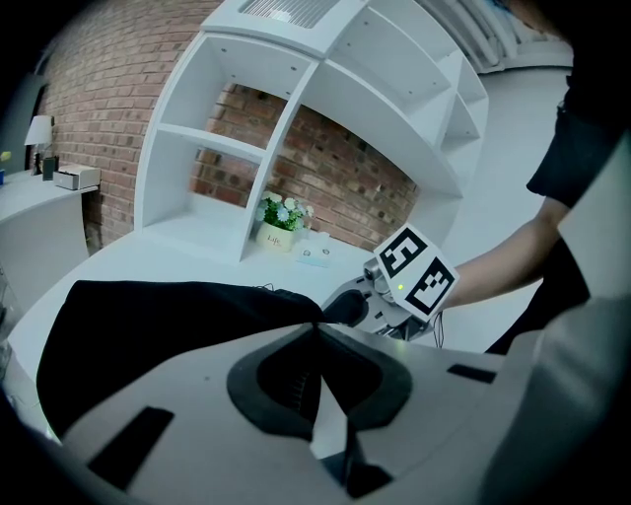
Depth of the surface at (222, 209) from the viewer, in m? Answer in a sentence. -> Looking through the camera, the surface at (222, 209) is about 0.472m away.
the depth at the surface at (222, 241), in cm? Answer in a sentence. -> In this image, the depth of the surface at (222, 241) is roughly 38.1cm.
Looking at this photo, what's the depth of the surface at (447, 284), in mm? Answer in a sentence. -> From the lens, the surface at (447, 284) is about 123mm away.
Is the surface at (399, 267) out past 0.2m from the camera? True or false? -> false
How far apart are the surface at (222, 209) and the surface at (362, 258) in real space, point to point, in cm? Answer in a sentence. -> The surface at (222, 209) and the surface at (362, 258) sit about 63.2cm from each other.
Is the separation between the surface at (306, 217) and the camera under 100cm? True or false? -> true
